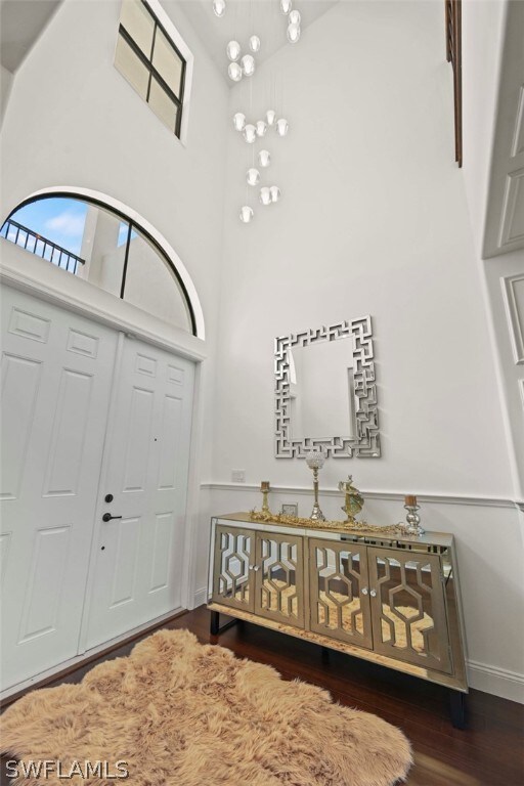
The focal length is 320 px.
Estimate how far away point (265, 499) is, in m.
2.672
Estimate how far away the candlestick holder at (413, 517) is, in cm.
197.9
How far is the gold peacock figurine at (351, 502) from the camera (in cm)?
223.0
